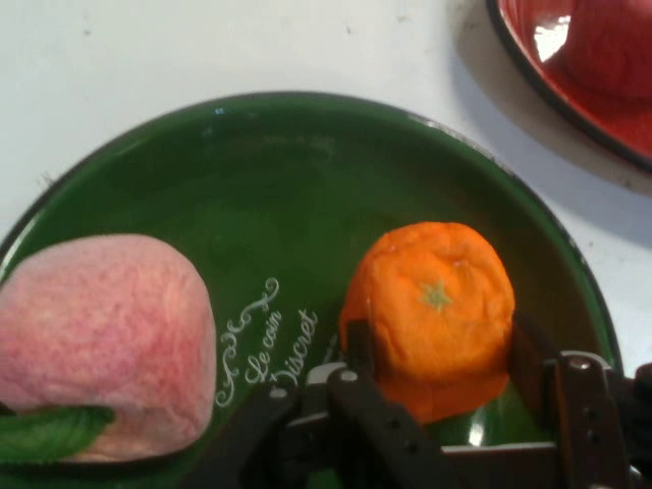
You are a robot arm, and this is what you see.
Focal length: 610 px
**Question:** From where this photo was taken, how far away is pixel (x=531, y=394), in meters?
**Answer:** Roughly 0.158 meters

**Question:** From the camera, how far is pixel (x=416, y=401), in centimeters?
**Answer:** Roughly 17.7 centimeters

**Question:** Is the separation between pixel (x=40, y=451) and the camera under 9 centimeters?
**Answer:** No

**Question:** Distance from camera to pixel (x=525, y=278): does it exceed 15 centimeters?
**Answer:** Yes

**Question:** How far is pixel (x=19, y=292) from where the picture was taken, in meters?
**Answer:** Roughly 0.178 meters

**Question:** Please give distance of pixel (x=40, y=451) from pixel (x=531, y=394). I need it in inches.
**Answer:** Roughly 5.5 inches

